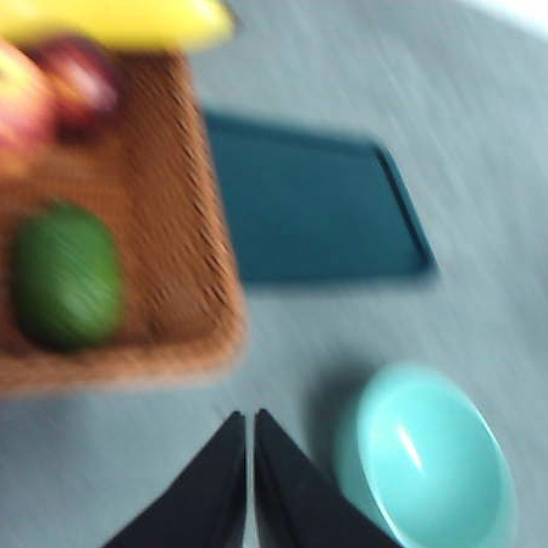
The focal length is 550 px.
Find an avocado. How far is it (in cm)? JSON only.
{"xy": [67, 277], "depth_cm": 26.2}
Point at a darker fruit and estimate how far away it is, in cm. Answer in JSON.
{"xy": [83, 77], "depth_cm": 31.8}
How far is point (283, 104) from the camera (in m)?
0.510
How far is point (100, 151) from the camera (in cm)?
36.8
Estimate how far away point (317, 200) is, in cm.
47.5
